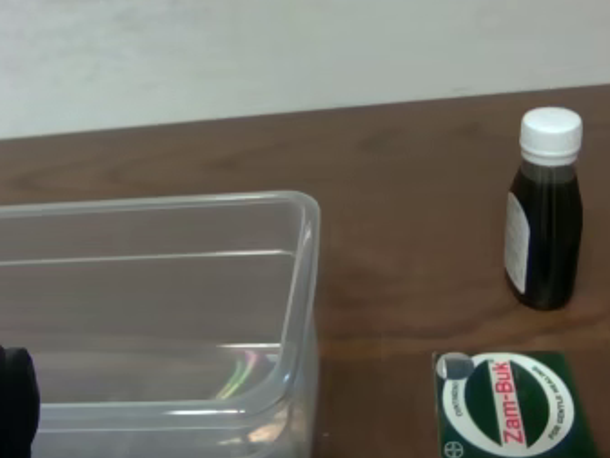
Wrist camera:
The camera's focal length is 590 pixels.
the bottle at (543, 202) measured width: 3.8 centimeters.
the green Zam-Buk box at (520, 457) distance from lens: 23.7 centimeters.
